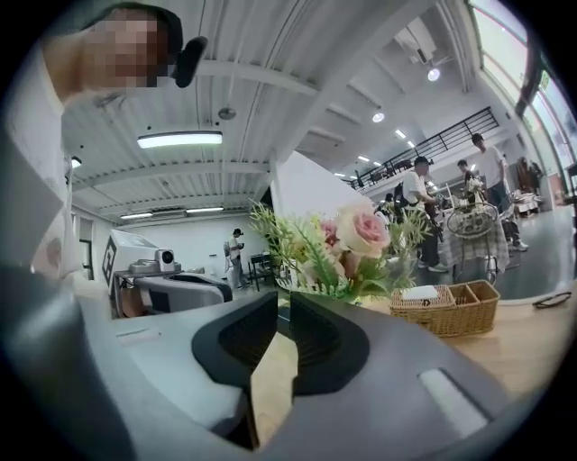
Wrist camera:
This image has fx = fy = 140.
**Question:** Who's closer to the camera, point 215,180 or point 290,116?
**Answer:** point 290,116

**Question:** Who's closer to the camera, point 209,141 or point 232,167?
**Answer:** point 209,141

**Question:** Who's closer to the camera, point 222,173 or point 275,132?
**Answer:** point 275,132

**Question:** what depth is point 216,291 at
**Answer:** ~0.3 ft

